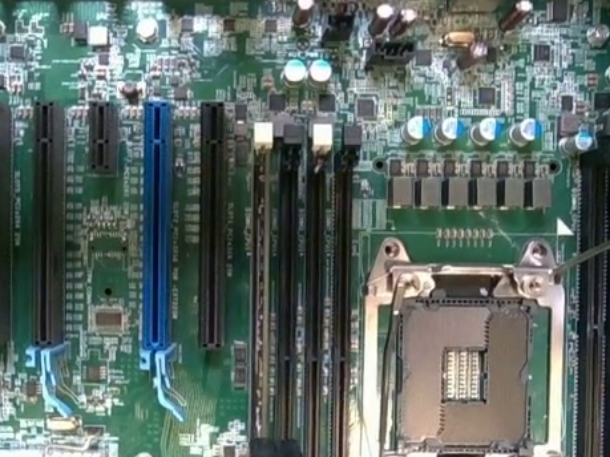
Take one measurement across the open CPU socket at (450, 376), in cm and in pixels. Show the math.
Actual size ≈ 7.9 cm
Edges: (358, 375), (563, 378)
Size in the image = √((563 - 358)² + (378 - 375)²) = 205 px
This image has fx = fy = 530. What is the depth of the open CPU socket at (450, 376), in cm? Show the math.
Depth = focal length × actual size / size in the image = 530 × 7.9 / 205 = 20.4 cm
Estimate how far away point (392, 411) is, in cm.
19.9
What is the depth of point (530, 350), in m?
0.20
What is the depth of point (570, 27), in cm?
19.8
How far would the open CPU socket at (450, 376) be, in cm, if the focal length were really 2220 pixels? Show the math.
Depth = focal length × actual size / size in the image = 2220 × 7.9 / 205 = 85.6 cm
